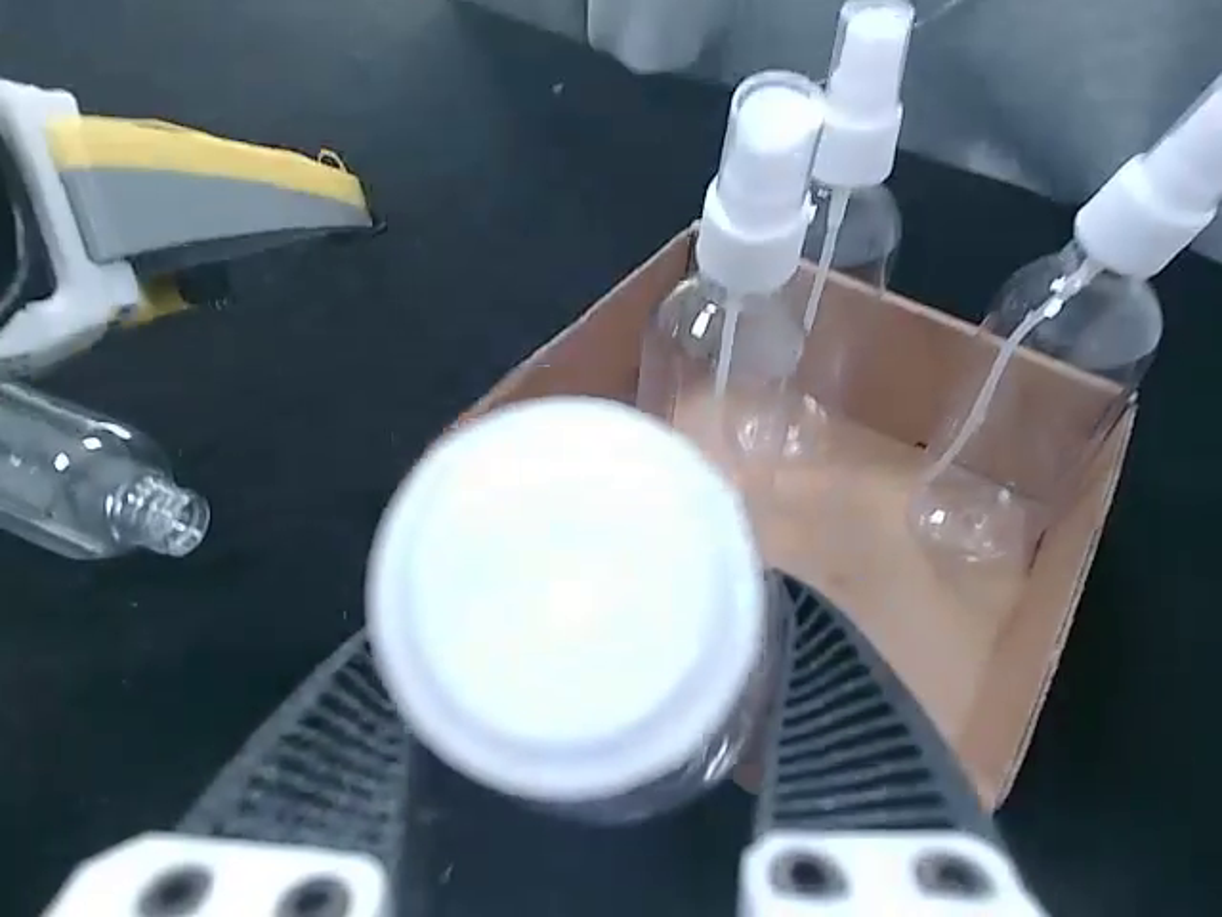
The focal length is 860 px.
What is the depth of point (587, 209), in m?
0.381
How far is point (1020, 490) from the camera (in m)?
0.253
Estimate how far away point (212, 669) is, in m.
0.236
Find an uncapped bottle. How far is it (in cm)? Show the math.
Location: (84, 491)
Edges: (65, 557), (116, 423)
Span in pixels = √((116 − 65)² + (557 − 423)²) = 143 px
Physical span ≈ 4.0 cm
Depth = focal length × physical span / span in pixels = 860 × 4.0 / 143 = 24.1 cm
